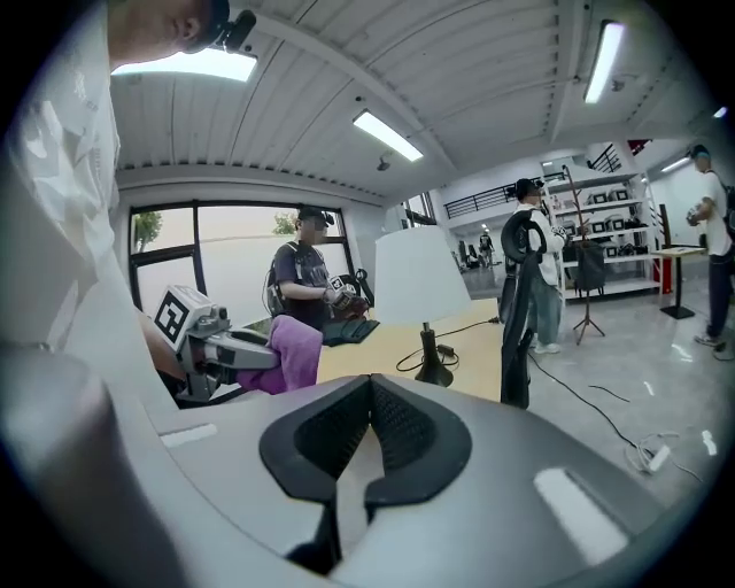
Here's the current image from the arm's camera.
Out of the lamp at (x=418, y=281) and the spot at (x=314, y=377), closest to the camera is the spot at (x=314, y=377).
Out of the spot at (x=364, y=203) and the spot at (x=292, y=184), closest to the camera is the spot at (x=292, y=184).
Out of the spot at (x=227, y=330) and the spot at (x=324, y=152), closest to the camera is the spot at (x=227, y=330).
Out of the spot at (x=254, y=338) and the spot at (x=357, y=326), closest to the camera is the spot at (x=254, y=338).
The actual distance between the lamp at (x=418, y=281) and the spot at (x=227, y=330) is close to 317 millimetres.
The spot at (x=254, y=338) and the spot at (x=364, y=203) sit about 4030 millimetres from each other.
